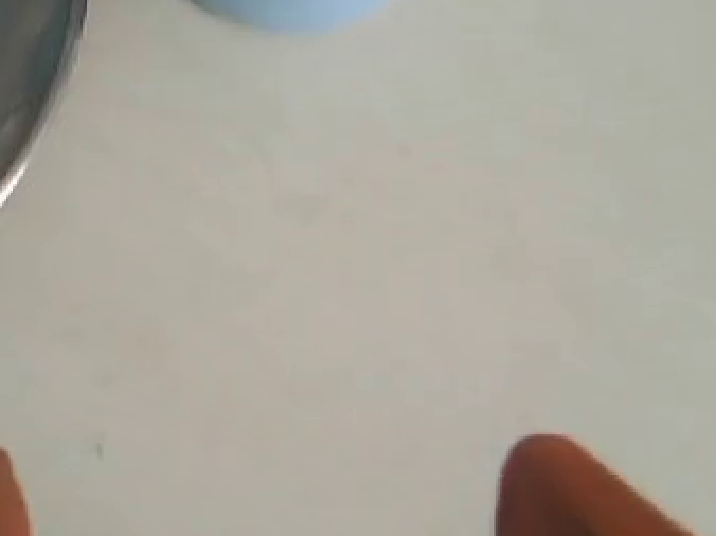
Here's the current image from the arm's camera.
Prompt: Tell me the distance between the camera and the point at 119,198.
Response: approx. 30.9 cm

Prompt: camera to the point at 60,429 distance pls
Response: approx. 29.7 cm

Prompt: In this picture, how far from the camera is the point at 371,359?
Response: approx. 31.2 cm

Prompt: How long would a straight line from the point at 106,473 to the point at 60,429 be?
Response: approx. 1.9 cm

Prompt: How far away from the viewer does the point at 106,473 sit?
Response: approx. 29.7 cm

